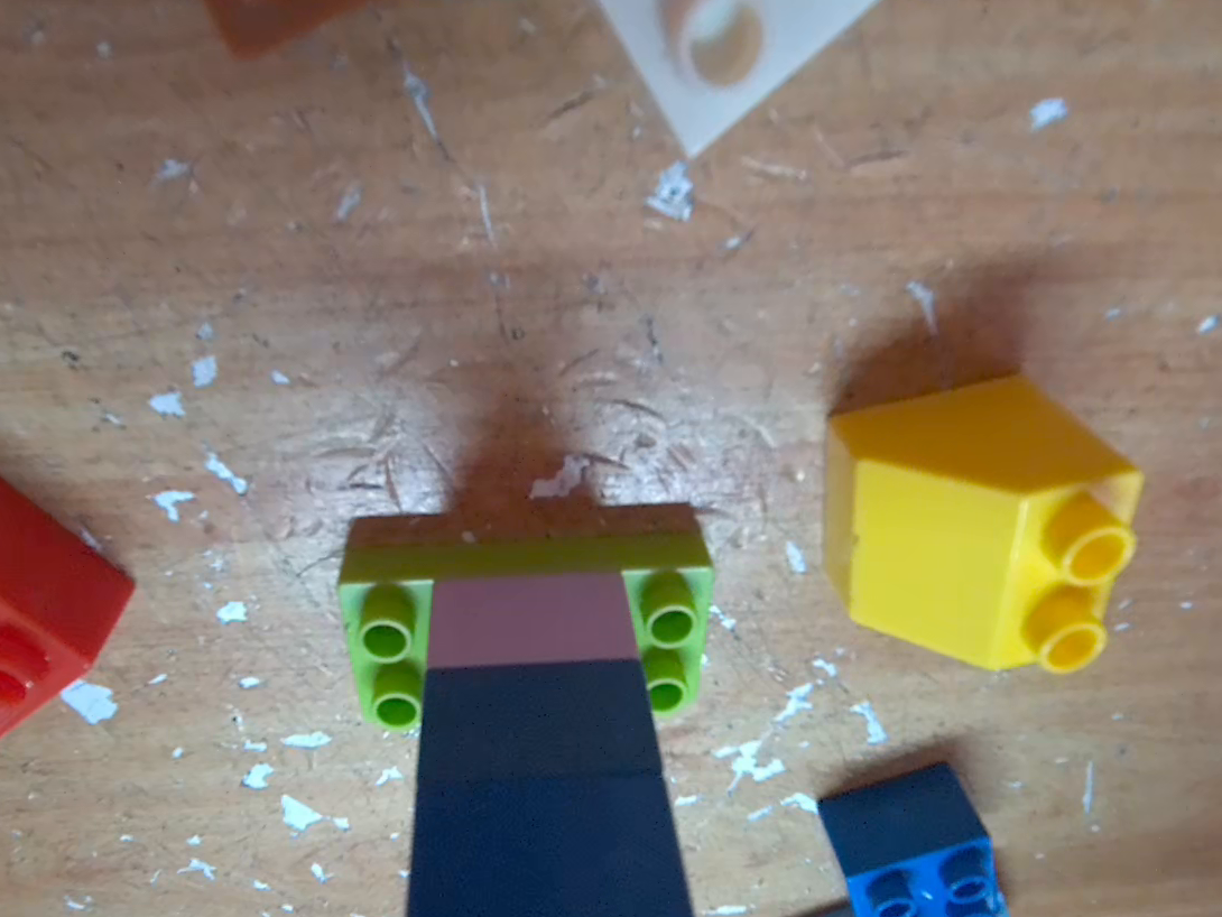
What's the biggest dimension of the blue brick at (561,720) in cm? Leave out the unit. 3.1
